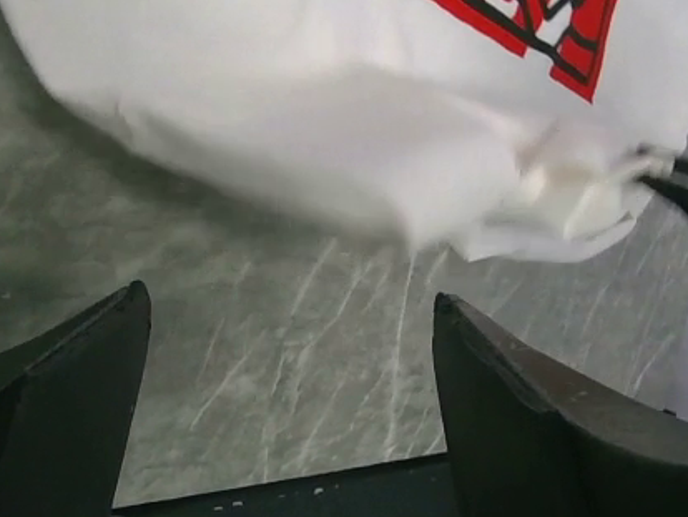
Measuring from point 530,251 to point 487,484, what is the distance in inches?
13.06

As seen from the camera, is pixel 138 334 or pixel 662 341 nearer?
pixel 138 334

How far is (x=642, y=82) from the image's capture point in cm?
50.8

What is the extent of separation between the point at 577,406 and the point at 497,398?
0.049 feet

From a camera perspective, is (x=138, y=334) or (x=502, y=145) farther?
(x=502, y=145)

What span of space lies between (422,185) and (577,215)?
8.8cm

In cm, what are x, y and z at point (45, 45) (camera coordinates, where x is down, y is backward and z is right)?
(-6.5, -19.2, -9.2)

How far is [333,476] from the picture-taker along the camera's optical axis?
342 millimetres

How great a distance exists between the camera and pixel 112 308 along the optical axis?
0.415 feet

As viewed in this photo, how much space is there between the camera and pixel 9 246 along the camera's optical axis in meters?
0.20

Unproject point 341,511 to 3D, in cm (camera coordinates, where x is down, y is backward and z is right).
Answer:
(13.3, -35.0, -0.2)

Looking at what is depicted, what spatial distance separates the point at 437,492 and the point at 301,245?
213mm

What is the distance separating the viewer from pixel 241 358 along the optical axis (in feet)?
0.92

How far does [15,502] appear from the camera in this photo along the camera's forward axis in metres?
0.09

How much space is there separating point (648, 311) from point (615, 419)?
615 mm

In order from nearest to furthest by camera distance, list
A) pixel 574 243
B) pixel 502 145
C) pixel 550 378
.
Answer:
pixel 550 378, pixel 502 145, pixel 574 243

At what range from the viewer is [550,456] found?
0.08 meters

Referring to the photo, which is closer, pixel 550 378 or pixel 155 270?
pixel 550 378

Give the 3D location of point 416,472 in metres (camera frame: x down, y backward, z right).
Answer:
(0.127, -0.395, 0.043)

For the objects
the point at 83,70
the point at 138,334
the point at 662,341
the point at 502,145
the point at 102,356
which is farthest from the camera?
the point at 662,341

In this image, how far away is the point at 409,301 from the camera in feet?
1.17

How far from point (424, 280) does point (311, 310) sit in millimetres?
84

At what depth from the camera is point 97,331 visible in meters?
0.12
